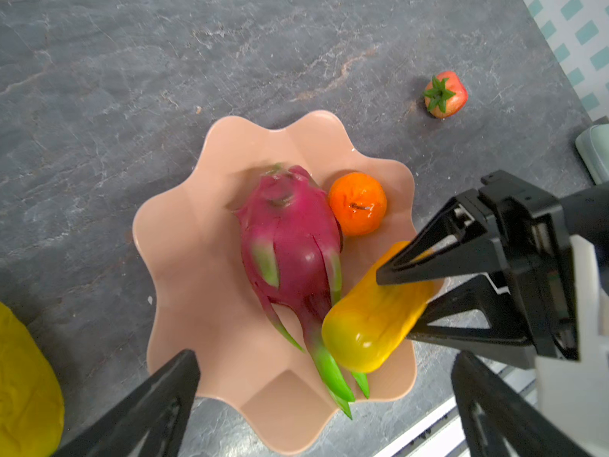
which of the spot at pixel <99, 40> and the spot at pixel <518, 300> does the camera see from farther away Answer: The spot at pixel <99, 40>
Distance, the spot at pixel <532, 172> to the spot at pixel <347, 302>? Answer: 42.7cm
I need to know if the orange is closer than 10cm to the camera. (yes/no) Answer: No
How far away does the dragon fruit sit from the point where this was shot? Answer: 18.4cm
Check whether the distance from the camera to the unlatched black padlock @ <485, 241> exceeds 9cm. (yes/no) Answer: No unlatched black padlock visible
